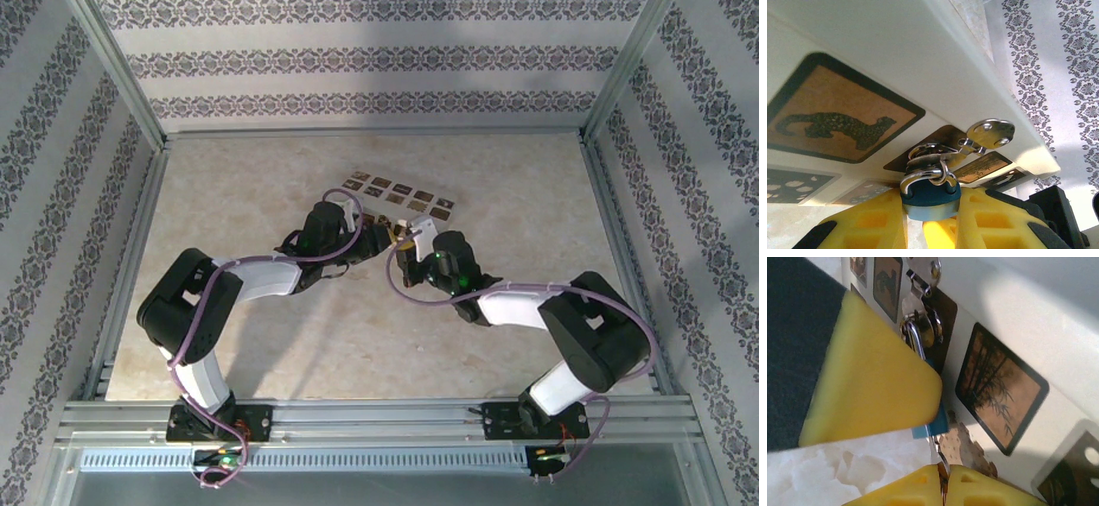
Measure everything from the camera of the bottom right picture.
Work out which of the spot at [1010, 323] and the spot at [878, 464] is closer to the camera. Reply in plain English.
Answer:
The spot at [1010, 323] is closer to the camera.
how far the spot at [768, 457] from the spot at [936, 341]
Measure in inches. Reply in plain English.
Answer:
About 7.9 inches apart.
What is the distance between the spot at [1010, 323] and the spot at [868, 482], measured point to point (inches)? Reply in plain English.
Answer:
Best guess: 6.5 inches.
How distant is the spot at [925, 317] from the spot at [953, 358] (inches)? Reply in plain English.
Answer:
approx 0.7 inches
